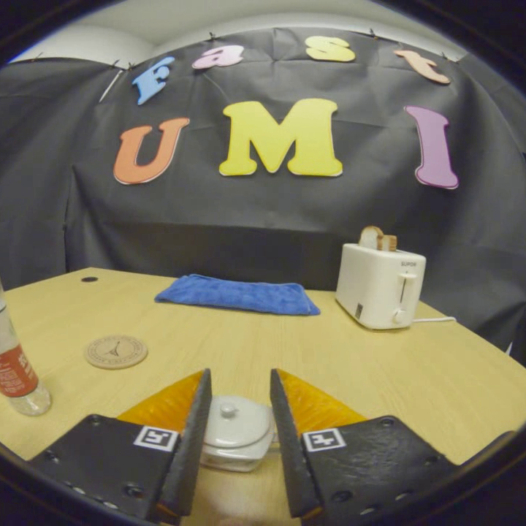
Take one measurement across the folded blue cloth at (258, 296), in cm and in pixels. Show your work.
Real size ~ 35.2 cm
Opposite edges: (167, 288), (312, 301)
Size in pixels = sqrt((312 - 167)**2 + (301 - 288)**2) = 146 px
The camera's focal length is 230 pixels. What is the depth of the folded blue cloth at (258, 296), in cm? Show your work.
Depth = focal length * real size / size in pixels = 230 * 35.2 / 146 = 55.5 cm
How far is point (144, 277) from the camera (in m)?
0.685
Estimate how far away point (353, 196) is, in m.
0.536
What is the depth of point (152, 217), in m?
0.702
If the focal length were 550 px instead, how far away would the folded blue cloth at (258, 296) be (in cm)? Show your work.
Depth = focal length * real size / size in pixels = 550 * 35.2 / 146 = 132.6 cm
